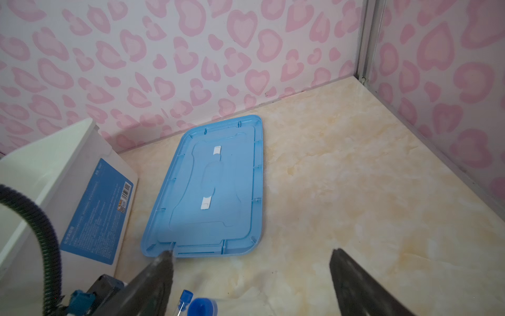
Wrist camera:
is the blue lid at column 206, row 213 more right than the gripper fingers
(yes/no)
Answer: no
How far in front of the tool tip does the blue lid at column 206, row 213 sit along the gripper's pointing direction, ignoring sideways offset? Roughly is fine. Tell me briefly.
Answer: About 21 cm.
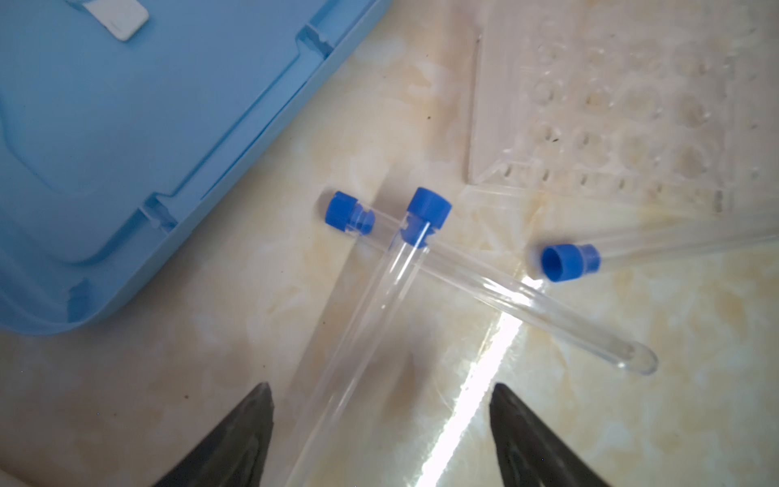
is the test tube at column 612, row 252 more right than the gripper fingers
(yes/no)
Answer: yes
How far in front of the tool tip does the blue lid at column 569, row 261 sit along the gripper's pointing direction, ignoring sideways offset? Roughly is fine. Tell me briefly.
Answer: About 4 cm.
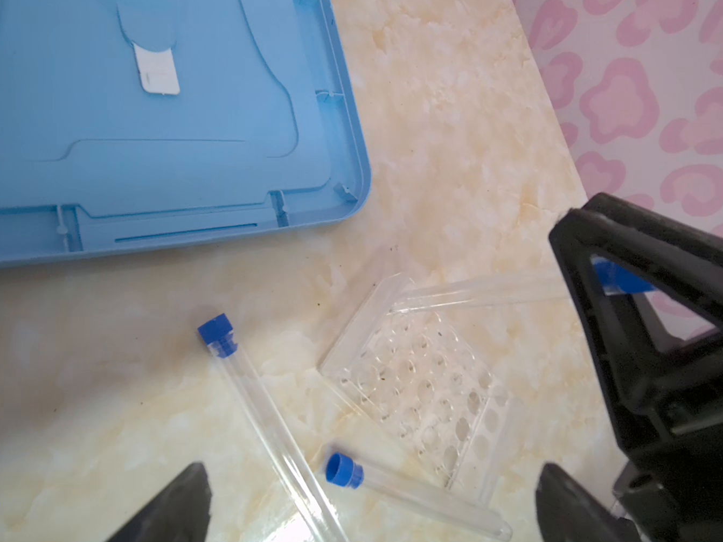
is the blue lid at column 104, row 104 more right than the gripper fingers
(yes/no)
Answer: no
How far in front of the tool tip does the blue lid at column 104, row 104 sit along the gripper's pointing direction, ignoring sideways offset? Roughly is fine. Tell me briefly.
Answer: About 15 cm.
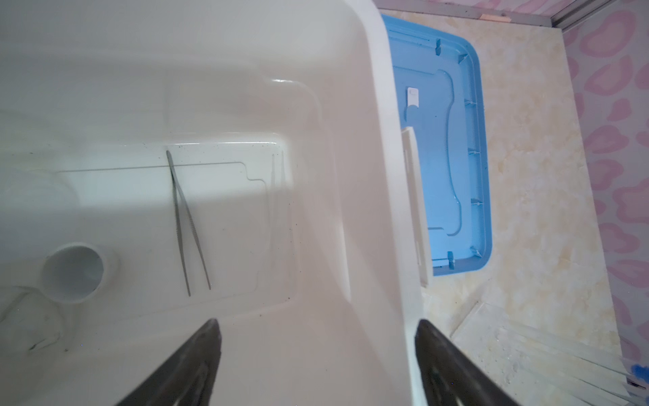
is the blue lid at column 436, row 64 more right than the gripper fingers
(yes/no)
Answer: yes
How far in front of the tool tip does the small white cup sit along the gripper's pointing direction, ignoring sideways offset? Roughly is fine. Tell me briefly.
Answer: About 10 cm.
